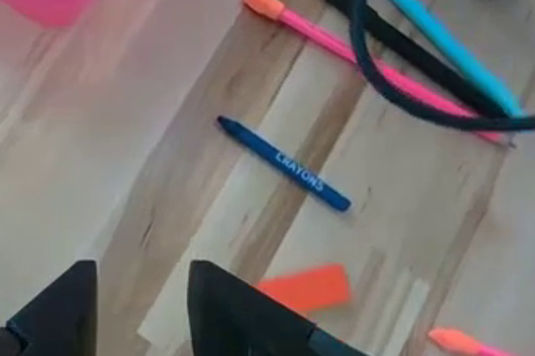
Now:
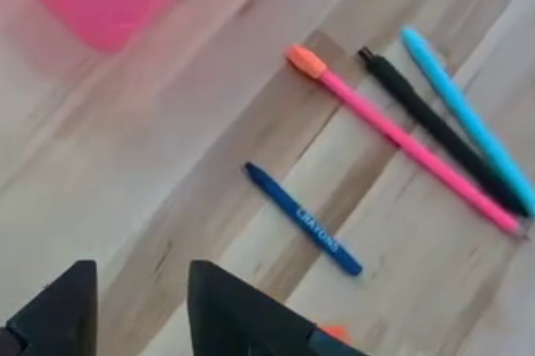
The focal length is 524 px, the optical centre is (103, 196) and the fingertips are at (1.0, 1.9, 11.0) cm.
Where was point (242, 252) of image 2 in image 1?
[227, 206]
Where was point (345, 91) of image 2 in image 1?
[307, 26]
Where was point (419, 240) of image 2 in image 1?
[404, 165]
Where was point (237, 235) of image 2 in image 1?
[220, 191]
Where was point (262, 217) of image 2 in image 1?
[241, 168]
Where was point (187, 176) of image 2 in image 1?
[161, 139]
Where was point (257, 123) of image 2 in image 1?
[223, 74]
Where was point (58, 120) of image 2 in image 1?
[23, 104]
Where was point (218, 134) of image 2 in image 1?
[186, 92]
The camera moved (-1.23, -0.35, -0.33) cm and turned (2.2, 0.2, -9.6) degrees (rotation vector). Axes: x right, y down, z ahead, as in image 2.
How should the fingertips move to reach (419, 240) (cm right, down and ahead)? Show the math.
In image 1: (404, 165)
Lens distortion: small
With the camera's turn undone = (404, 165) rotated by (-2.2, -0.2, 9.6) degrees = (401, 235)
Disparity in x = 401 - 419 = -18 px
Pixels from centre = 401 - 103 = 298 px
Depth = (focal length * move right - pixels from centre * move ahead) / disparity = (524 * (-1.23) - 298 * (-0.33)) / (-18) = (-644.52 - (-98.34)) / (-18) = -546.18 / (-18) = 30.3 cm
Right of the camera ~ 18.5 cm
Down from the camera ~ 2.6 cm
Offset = (right, down, depth) - fingertips = (18.5, 2.6, 30.3) - (1.0, 1.9, 11.0) = (17.5, 0.7, 19.3) cm
Is that point where the fingertips would close? no
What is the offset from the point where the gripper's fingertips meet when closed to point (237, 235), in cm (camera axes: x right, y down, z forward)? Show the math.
In image 1: (220, 191)
Lens distortion: small
With the camera's turn undone = (220, 191) rotated by (-2.2, -0.2, 9.6) degrees = (216, 230)
Disparity in x = 216 - 237 = -21 px
Pixels from centre = 216 - 103 = 113 px
Depth = (focal length * move right - pixels from centre * move ahead) / disparity = (524 * (-1.23) - 113 * (-0.33)) / (-21) = (-644.52 - (-37.29)) / (-21) = -607.23 / (-21) = 28.9 cm
Right of the camera = (x - centre x) * depth / focal length = (237 - 103) * 28.9 / 524 = 7.4 cm
Down from the camera = (y - centre y) * depth / focal length = (235 - 196) * 28.9 / 524 = 2.2 cm
Offset = (right, down, depth) - fingertips = (7.4, 2.2, 28.9) - (1.0, 1.9, 11.0) = (6.4, 0.3, 17.9) cm
Is that point where the fingertips would close? no
